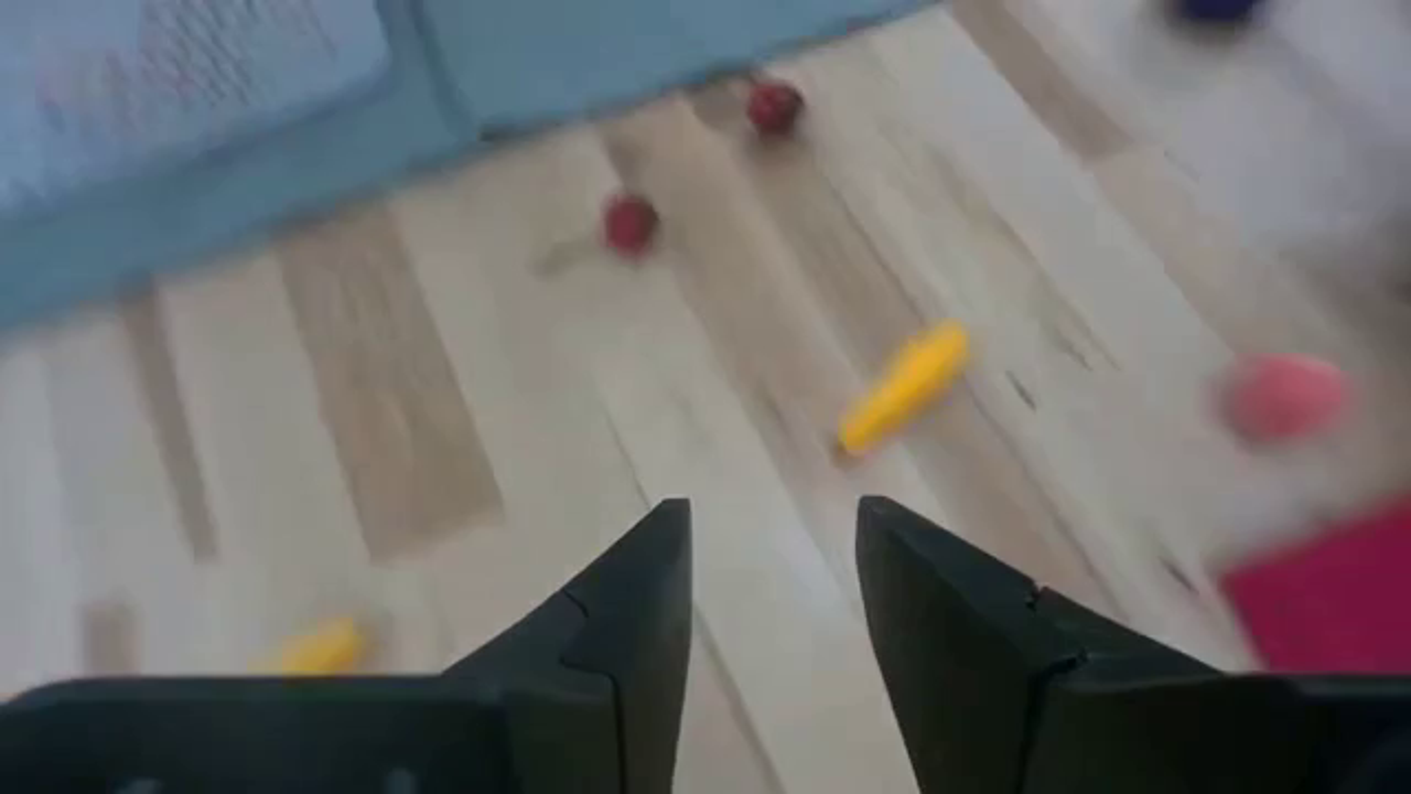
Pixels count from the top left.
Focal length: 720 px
the small red fruit at column 777, row 100 - width (millimeters) = 23
closest to lens, the small red fruit at column 777, row 100 or the pink ball at column 1286, row 398 = pink ball
